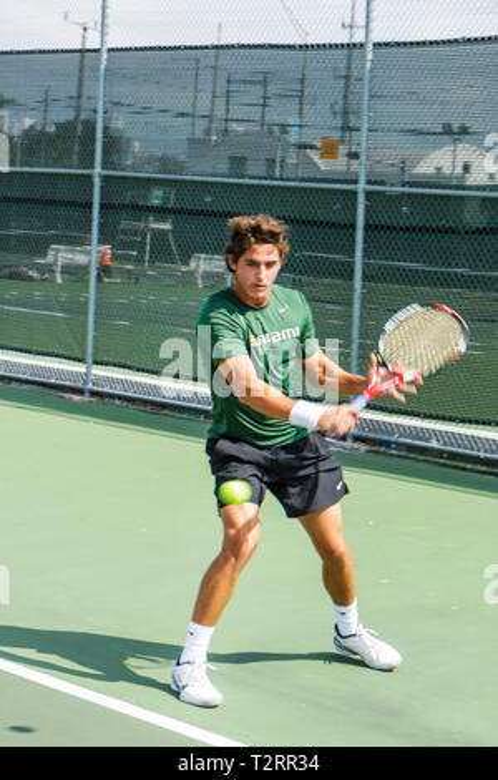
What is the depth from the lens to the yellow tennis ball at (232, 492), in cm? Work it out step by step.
Edge pixels: (217, 492), (251, 492)
Actual size across the view ≈ 13.3 cm
Size in pixels = 251 - 217 = 34 px
Focal length ≈ 2510 px
Distance = focal length × actual size / size in pixels = 2510 × 13.3 / 34 = 981.9 cm
